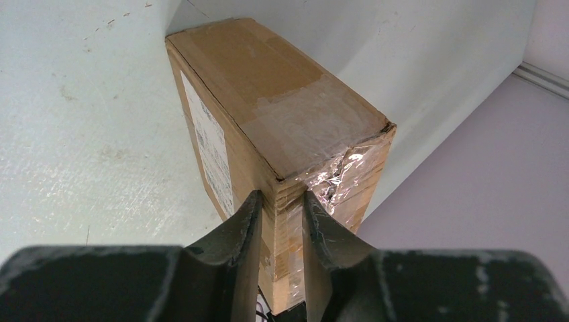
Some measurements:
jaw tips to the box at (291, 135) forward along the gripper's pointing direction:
18 mm
